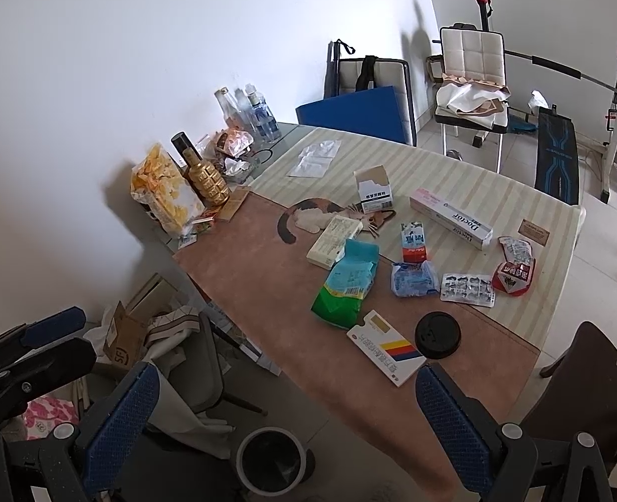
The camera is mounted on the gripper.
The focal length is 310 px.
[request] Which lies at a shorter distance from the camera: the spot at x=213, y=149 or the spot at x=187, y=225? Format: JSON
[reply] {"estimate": "spot at x=187, y=225"}
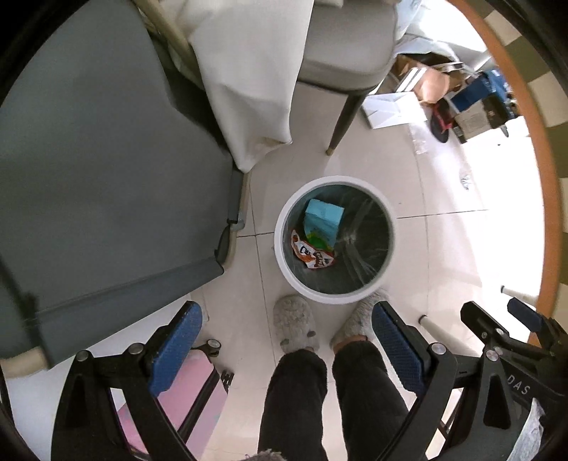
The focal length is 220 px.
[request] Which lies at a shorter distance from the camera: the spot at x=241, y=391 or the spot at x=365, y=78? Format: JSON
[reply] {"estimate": "spot at x=365, y=78"}
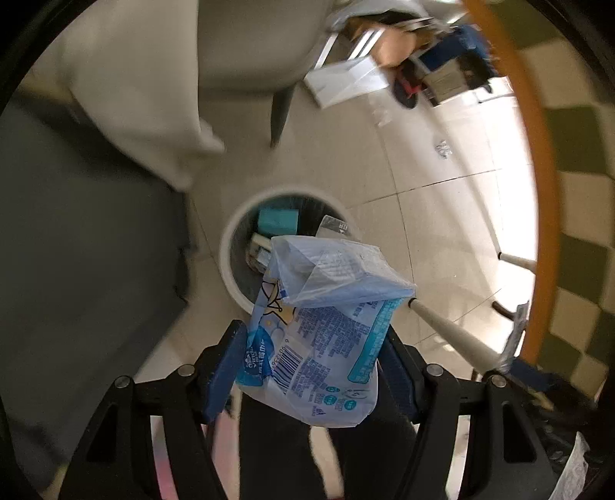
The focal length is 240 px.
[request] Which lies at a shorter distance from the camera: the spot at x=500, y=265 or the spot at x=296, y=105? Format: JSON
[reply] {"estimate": "spot at x=296, y=105"}
